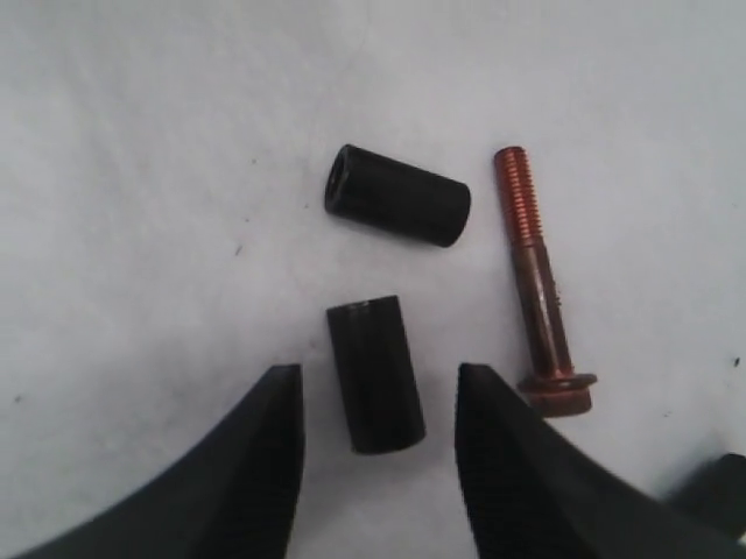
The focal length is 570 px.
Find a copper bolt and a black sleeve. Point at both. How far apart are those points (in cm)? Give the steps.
Copper bolt: at (543, 291), depth ≈ 14.9 cm
Black sleeve: at (373, 373), depth ≈ 12.7 cm
Difference across the image ≈ 4.7 cm
Depth difference = 14.9 - 12.7 = 2.2 cm
Total distance = √(difference across the image² + depth difference²) = √(4.7² + 2.2²) = 5.2 cm
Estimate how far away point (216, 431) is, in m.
0.089
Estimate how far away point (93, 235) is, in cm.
12.2
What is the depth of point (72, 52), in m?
0.126
